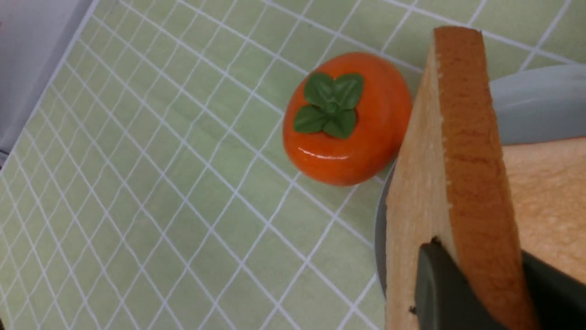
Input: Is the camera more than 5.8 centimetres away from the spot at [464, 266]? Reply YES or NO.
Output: YES.
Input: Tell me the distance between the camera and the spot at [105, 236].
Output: ~49.0 centimetres.
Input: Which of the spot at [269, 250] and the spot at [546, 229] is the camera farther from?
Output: The spot at [269, 250].
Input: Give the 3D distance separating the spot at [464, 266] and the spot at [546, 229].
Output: ~12.3 centimetres.
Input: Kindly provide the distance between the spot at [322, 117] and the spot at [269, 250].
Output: ~13.0 centimetres.
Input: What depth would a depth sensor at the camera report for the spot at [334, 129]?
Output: ~26.0 centimetres.
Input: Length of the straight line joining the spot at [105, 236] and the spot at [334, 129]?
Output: ~35.5 centimetres.
